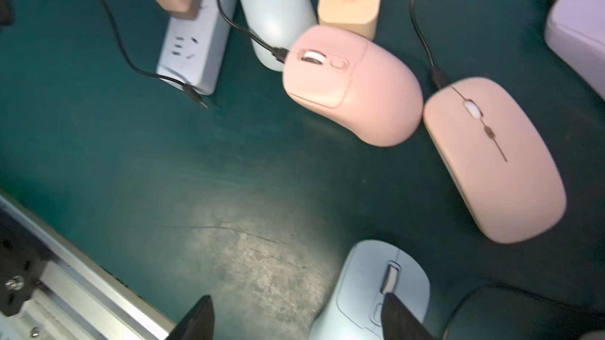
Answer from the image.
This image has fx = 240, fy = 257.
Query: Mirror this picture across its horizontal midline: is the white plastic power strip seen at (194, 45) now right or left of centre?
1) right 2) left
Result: 2)
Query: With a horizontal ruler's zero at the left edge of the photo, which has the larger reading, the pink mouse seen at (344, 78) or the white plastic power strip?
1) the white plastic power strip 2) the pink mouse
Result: 2)
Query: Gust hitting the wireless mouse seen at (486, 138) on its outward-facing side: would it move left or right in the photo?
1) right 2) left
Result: 2)
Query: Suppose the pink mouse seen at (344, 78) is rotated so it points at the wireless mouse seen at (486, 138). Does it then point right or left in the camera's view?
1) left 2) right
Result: 2)
